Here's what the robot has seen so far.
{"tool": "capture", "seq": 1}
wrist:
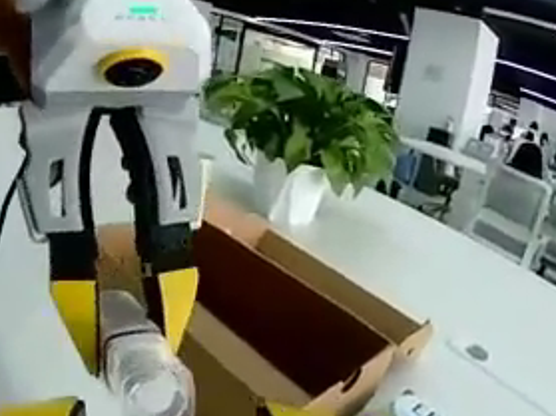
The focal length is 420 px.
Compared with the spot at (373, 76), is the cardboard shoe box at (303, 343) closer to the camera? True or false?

True

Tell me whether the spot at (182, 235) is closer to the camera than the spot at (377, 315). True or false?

True

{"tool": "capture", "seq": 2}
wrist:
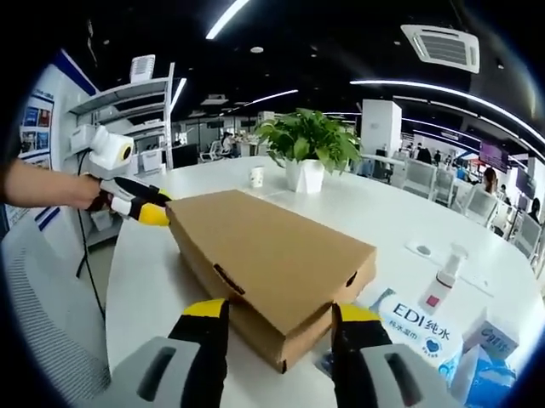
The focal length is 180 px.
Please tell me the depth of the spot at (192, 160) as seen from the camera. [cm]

236.4 centimeters

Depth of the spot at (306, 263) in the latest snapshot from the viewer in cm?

13.5 centimeters

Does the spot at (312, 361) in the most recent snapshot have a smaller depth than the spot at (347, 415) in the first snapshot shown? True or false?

True

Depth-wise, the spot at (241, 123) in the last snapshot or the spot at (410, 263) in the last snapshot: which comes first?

The spot at (410, 263) in the last snapshot

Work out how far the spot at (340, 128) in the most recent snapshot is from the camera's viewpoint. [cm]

52.7 centimeters

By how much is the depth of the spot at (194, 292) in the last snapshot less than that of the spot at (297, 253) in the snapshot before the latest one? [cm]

37.8 centimeters

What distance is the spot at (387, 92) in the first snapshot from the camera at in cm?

606.3 centimeters

